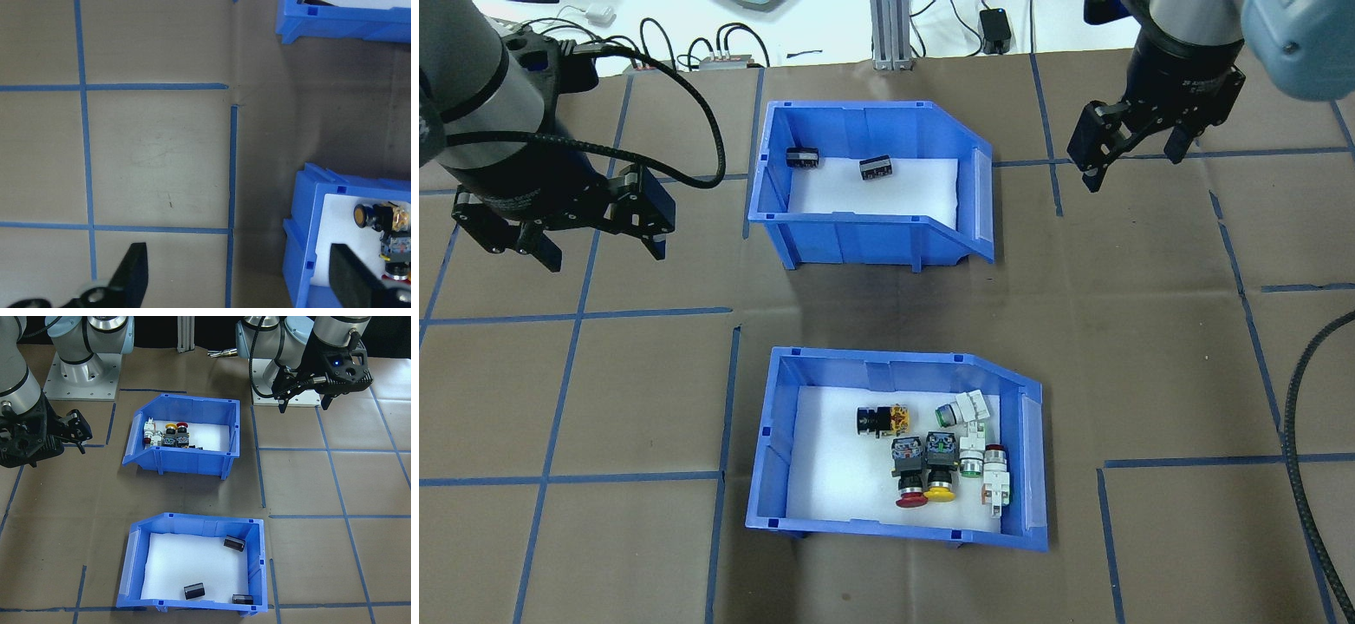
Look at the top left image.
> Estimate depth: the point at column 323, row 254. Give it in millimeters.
466 millimeters.
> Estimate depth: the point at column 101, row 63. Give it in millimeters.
466 millimeters.
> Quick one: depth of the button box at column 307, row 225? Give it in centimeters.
37.2 centimeters.
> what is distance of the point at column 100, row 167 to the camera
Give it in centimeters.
49.4 centimeters.
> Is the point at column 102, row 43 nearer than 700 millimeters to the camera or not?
Yes.
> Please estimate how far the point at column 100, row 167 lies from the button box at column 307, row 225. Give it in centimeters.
33.4 centimeters.
